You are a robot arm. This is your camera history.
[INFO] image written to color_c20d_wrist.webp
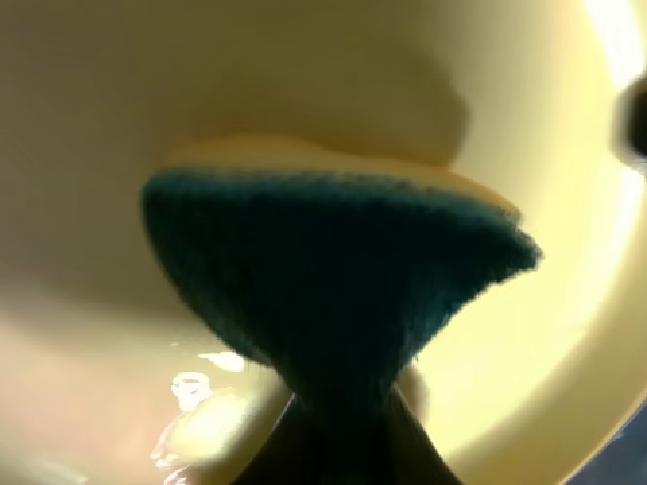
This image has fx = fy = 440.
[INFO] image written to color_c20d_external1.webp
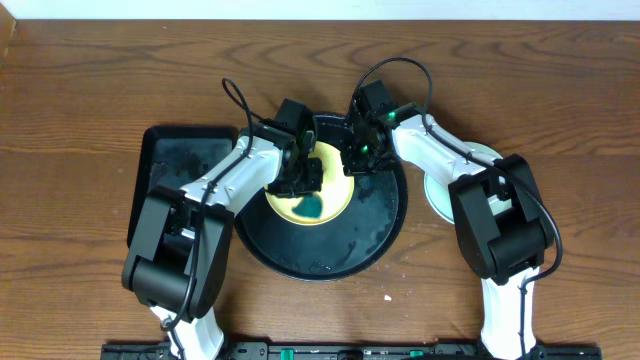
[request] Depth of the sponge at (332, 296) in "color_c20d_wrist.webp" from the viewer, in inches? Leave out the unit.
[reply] 3
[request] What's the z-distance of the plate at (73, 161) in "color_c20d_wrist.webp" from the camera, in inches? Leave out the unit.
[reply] 3
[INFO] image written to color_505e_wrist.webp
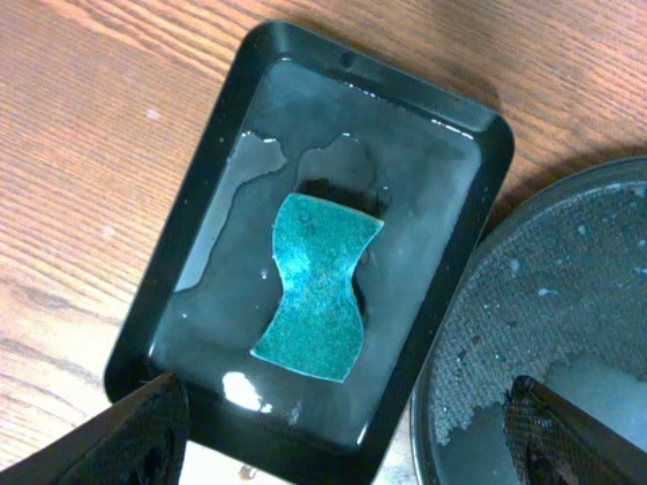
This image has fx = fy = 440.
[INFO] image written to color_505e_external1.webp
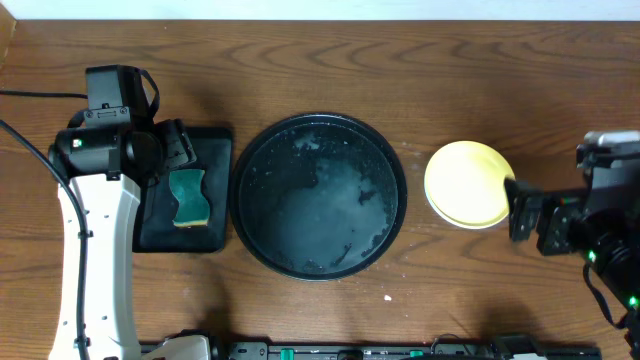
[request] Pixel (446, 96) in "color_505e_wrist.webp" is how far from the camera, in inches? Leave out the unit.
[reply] 11
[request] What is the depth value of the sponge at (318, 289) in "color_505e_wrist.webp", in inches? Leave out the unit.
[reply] 12
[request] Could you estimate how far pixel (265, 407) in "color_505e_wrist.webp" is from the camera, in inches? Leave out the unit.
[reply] 13
